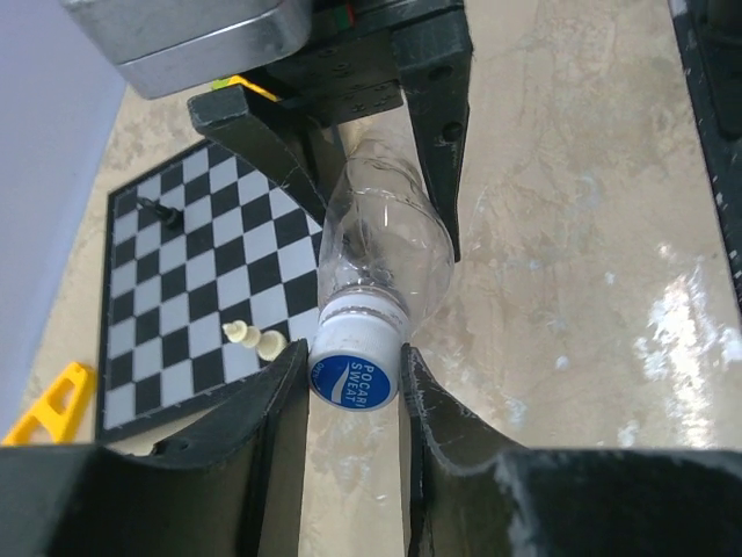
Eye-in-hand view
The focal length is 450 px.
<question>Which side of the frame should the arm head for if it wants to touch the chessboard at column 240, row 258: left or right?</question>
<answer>Left.</answer>
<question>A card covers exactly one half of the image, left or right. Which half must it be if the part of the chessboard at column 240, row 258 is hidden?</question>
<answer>Left.</answer>
